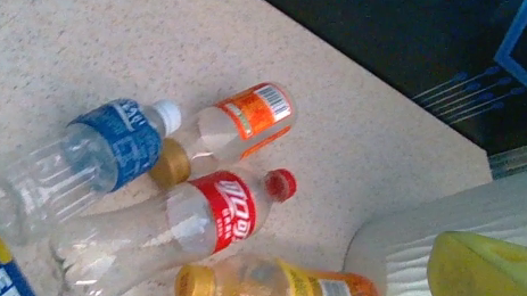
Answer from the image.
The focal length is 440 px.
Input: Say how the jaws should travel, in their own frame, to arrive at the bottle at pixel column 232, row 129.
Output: It's 2.0 cm right, 13.8 cm down and 26.8 cm forward in the gripper's frame.
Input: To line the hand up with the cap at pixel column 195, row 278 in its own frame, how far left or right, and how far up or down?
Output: To center the cap at pixel column 195, row 278 on the tool axis, the gripper moves 1.0 cm left and 19.8 cm down.
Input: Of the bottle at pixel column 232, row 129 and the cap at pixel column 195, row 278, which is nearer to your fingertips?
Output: The cap is nearest.
